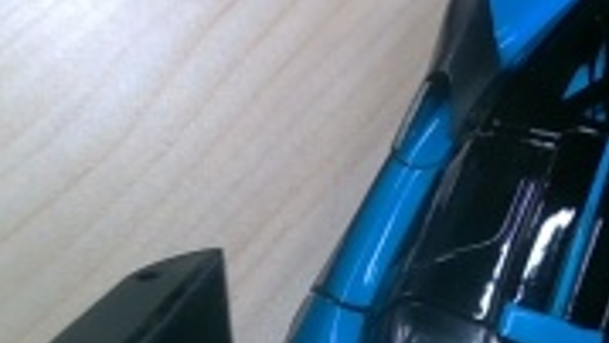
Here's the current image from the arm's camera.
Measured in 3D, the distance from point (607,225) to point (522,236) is 10 mm.
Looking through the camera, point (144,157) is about 146 mm away.
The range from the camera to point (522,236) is 81 mm.
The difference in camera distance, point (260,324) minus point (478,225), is 39 mm.
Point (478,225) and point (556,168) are 12 mm apart.
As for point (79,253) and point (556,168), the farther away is point (79,253).
